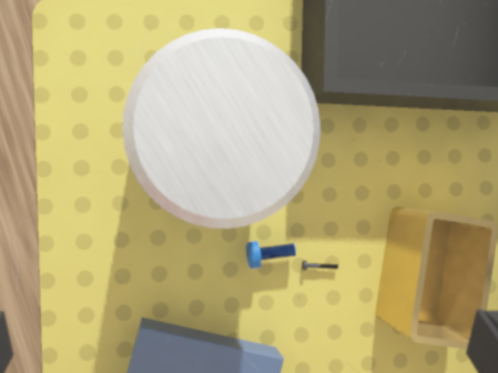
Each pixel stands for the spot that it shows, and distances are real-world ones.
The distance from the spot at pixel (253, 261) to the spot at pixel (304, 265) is 3.4 cm.
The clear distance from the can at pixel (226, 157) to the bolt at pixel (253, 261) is 2.6 cm.
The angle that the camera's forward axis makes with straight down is 11 deg.
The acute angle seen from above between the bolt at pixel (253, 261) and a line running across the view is 6 deg.
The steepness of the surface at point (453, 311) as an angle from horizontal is 90 deg.
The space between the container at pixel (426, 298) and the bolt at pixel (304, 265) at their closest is 2.9 cm.
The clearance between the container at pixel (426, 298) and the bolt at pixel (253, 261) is 5.8 cm.
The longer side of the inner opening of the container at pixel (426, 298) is 6.3 cm.
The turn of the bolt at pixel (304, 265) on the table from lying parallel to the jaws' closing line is 4 deg.
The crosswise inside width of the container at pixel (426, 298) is 3.5 cm.
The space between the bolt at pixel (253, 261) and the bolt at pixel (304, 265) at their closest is 0.8 cm.
